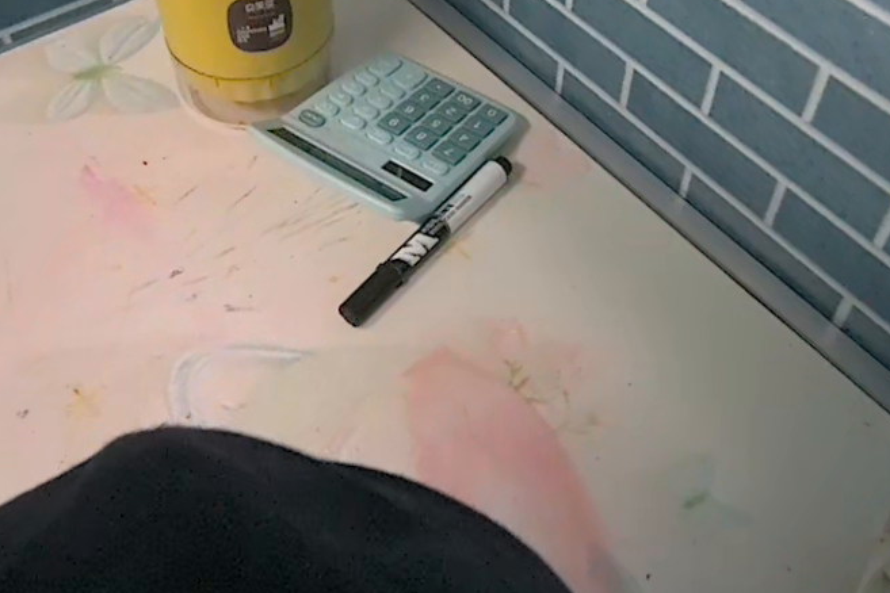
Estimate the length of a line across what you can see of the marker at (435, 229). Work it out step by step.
Physical size ≈ 14.5 cm
Opposite edges: (345, 320), (506, 159)
Size in the image = √((506 − 345)² + (320 − 159)²) = 228 px
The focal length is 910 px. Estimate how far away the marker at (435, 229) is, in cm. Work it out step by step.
Depth = focal length × physical size ÷ size in the image = 910 × 14.5 ÷ 228 = 57.9 cm
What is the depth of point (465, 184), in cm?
57.8
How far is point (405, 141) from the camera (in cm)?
59.3
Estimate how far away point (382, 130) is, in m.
0.598
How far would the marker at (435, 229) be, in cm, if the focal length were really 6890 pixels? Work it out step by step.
Depth = focal length × physical size ÷ size in the image = 6890 × 14.5 ÷ 228 = 438.2 cm
